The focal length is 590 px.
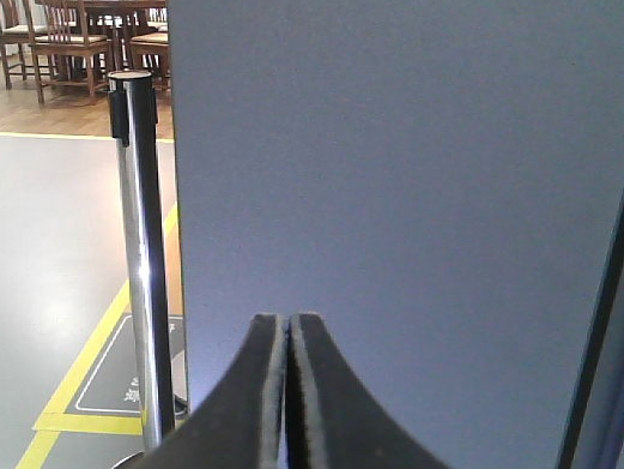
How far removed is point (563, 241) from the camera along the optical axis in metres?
0.516

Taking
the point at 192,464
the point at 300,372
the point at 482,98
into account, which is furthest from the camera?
the point at 482,98

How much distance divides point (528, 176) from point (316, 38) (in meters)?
0.205

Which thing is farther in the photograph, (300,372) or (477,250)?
(477,250)

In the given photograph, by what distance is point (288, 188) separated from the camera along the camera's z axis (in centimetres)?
49.7

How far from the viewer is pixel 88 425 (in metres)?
1.442

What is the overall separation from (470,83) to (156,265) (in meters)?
0.659

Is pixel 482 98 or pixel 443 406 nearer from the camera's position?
pixel 482 98

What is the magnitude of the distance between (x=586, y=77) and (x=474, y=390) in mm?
301

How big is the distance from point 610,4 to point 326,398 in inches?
17.66

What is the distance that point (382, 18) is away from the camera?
43.8cm

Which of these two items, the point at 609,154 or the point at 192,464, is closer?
the point at 192,464

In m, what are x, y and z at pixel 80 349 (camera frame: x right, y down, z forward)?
(-0.662, 0.330, 1.696)

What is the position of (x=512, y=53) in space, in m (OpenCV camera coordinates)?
(0.150, -0.136, 0.448)

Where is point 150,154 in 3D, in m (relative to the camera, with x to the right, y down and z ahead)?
(-0.245, -0.122, 0.885)

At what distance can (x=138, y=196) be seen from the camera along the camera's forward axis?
904 mm

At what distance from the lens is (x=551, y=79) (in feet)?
1.497

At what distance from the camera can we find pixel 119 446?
1.382m

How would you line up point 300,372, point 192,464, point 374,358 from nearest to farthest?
point 192,464
point 300,372
point 374,358

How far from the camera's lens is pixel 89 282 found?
2020mm

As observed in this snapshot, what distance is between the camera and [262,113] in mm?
470

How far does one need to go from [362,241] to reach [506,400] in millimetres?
219

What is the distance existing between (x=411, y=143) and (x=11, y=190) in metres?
2.697
